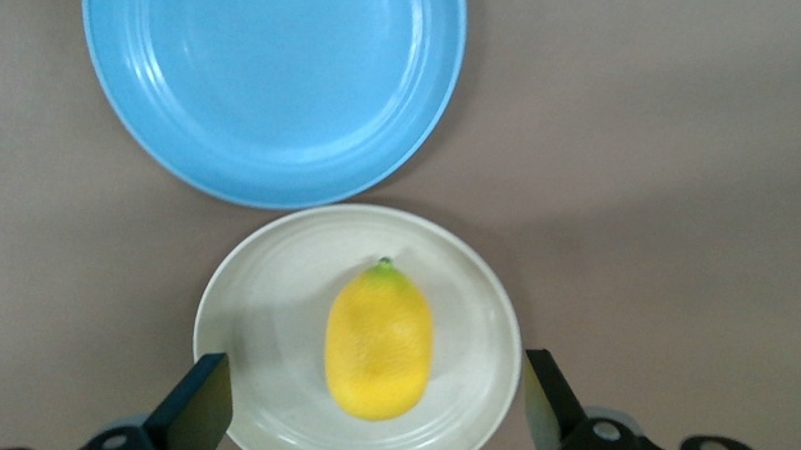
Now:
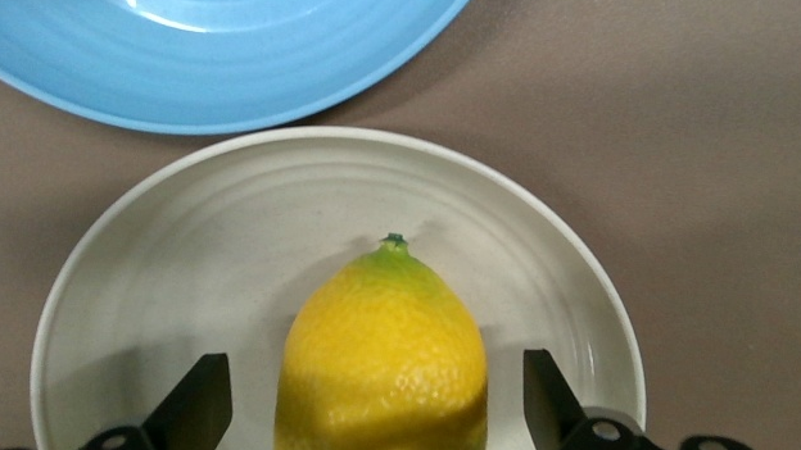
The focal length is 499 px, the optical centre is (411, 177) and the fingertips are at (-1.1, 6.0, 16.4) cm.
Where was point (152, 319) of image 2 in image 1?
[251, 301]
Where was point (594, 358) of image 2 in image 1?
[492, 317]
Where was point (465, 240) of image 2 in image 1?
[424, 257]
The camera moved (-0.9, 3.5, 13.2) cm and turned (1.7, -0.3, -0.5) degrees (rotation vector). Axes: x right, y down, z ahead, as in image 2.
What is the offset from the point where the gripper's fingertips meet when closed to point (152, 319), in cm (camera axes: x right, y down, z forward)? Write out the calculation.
In image 1: (251, 301)
Lens distortion: small
Corrected for the turn = (251, 301) rotated by (-1.7, 0.3, 0.5) degrees = (251, 315)
Parallax in x = 251 - 152 = 99 px
Pixels from centre = 251 - 411 = -160 px
Depth = (focal length * move right - pixels from centre * move ahead) / parallax = (499 * (-0.9) - (-160) * 13.2) / 99 = (-449.1 - (-2112)) / 99 = 1662.9 / 99 = 16.8 cm
Right of the camera = (x - centre x) * depth / focal length = (152 - 411) * 16.8 / 499 = -8.7 cm
Down from the camera = (y - centre y) * depth / focal length = (319 - 177) * 16.8 / 499 = 4.8 cm
From the fingertips = (right, down, depth) - fingertips = (-8.7, 4.8, 16.8) - (-1.1, 6.0, 16.4) = (-7.6, -1.2, 0.4) cm
Between the fingers? no
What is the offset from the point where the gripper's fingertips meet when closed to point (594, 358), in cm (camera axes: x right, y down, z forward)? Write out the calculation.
In image 1: (492, 317)
Lens distortion: small
Corrected for the turn = (492, 317) rotated by (-1.7, 0.3, 0.5) degrees = (494, 334)
Parallax in x = 494 - 594 = -100 px
Pixels from centre = 494 - 411 = 83 px
Depth = (focal length * move right - pixels from centre * move ahead) / parallax = (499 * (-0.9) - 83 * 13.2) / (-100) = (-449.1 - 1095.6) / (-100) = -1544.7 / (-100) = 15.4 cm
Right of the camera = (x - centre x) * depth / focal length = (594 - 411) * 15.4 / 499 = 5.6 cm
Down from the camera = (y - centre y) * depth / focal length = (358 - 177) * 15.4 / 499 = 5.6 cm
From the fingertips = (right, down, depth) - fingertips = (5.6, 5.6, 15.4) - (-1.1, 6.0, 16.4) = (6.7, -0.4, -1.0) cm
Between the fingers? no
